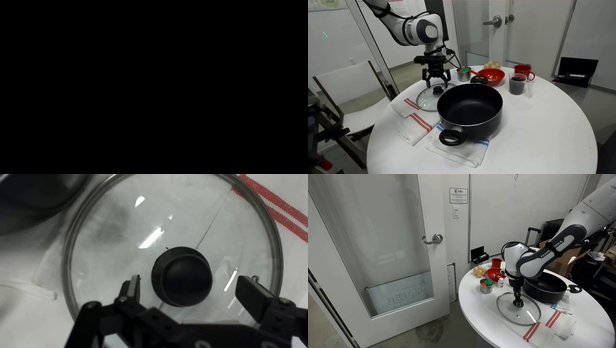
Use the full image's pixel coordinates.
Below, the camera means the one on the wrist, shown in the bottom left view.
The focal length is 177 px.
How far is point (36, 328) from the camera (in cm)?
21.0
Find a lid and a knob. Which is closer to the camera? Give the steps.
Lid: pixel (108, 258), depth ≈ 20.7 cm
Knob: pixel (187, 280), depth ≈ 16.9 cm
Depths: 16.9 < 20.7
Closer to the camera: knob
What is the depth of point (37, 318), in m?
0.21
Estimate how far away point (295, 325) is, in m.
0.11
